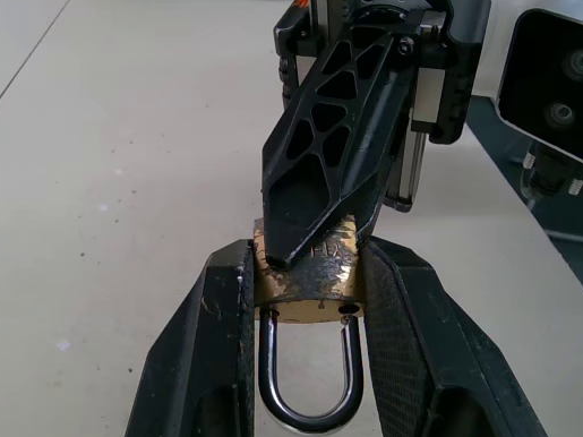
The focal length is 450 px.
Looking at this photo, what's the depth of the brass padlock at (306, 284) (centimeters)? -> 8.9
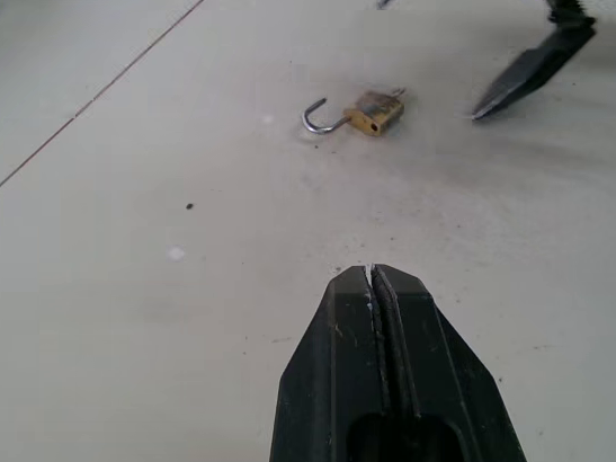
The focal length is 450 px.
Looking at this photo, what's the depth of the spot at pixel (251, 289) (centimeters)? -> 17.6
